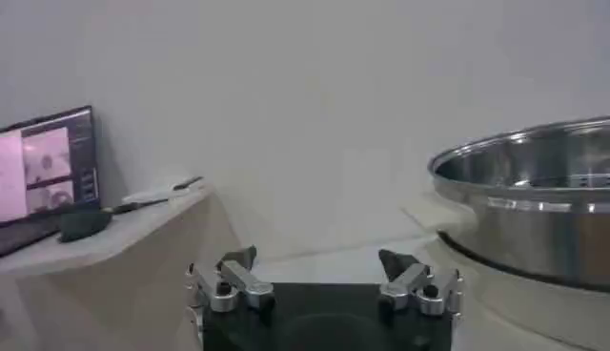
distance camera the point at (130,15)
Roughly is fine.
28 inches, roughly.

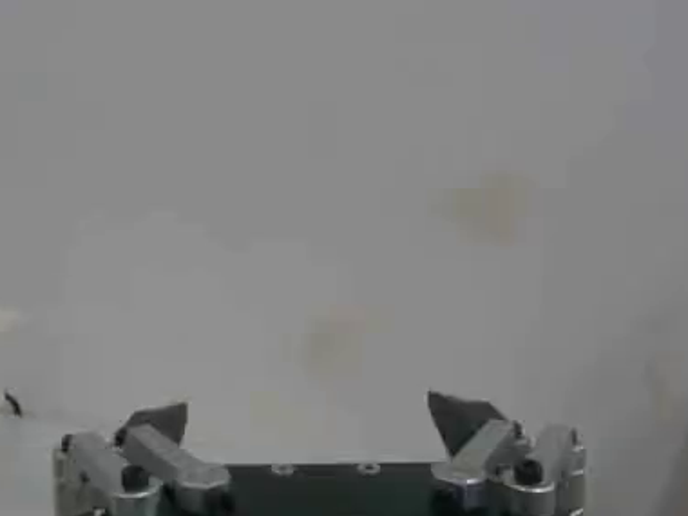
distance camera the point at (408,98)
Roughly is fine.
26 inches, roughly.

